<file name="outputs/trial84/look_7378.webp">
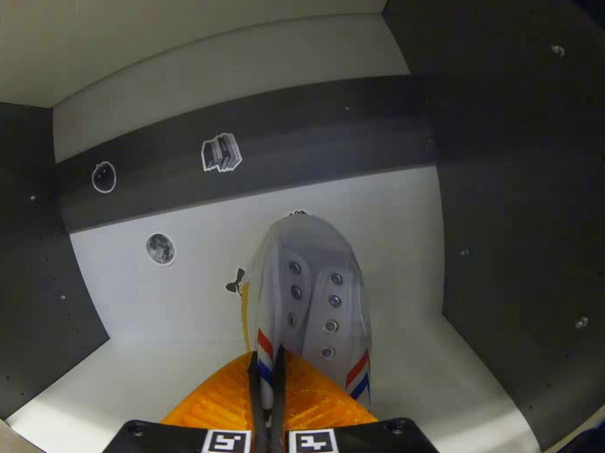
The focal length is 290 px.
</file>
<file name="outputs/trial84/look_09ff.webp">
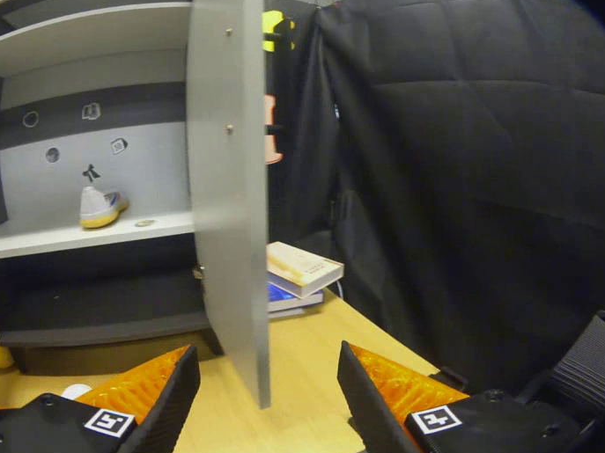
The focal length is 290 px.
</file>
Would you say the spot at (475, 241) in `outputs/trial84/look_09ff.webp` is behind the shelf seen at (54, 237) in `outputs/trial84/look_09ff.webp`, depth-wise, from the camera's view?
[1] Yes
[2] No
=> 1
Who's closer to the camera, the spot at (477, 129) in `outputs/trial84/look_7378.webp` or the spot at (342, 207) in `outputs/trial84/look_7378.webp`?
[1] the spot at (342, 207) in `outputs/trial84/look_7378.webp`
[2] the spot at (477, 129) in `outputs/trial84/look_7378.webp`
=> 2
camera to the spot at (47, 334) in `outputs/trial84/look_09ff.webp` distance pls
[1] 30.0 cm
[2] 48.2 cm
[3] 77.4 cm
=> 1
